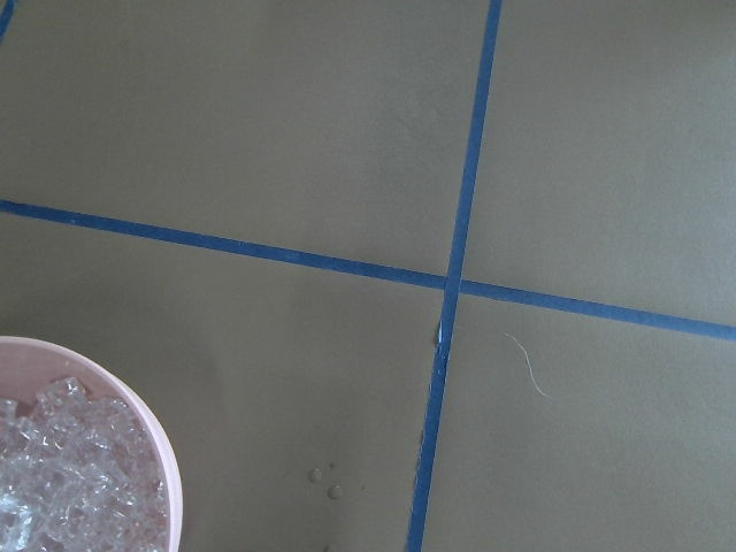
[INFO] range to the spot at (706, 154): 41.6 cm
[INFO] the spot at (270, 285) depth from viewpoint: 39.0 cm
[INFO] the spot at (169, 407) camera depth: 37.0 cm
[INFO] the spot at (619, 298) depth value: 38.9 cm
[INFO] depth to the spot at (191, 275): 39.2 cm
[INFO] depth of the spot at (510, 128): 42.0 cm
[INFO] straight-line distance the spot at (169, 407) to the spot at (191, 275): 9.5 cm
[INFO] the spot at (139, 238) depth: 39.8 cm
